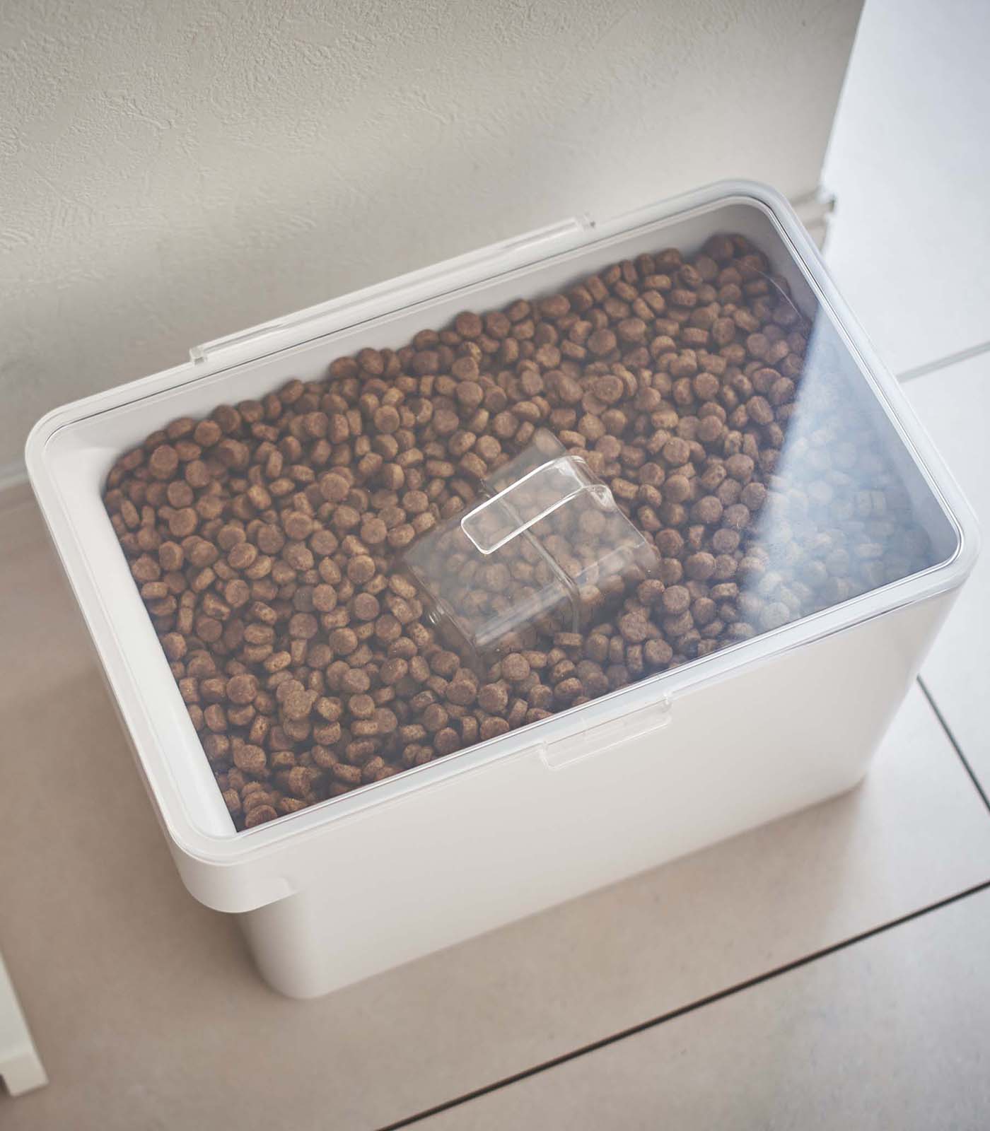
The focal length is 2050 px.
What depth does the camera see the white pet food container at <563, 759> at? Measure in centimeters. Around 81.1 centimeters.
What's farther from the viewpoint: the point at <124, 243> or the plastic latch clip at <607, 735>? The point at <124, 243>.
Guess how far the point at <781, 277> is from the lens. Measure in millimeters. Around 895 millimeters.
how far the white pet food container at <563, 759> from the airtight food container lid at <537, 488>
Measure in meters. Around 0.111 meters.
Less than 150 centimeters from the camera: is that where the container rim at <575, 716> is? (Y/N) Y.
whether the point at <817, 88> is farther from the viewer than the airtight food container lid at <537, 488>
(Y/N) Y.
